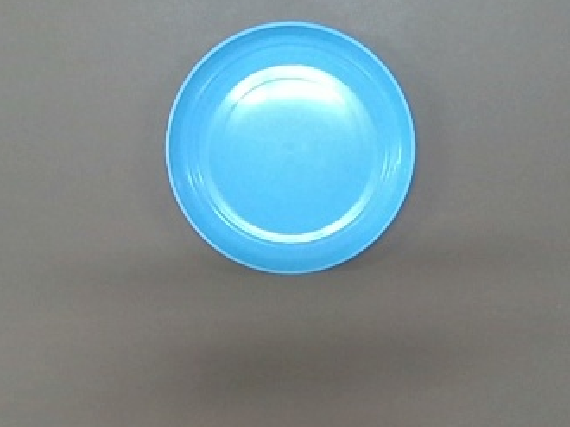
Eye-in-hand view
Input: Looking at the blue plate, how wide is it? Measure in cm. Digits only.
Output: 19.6
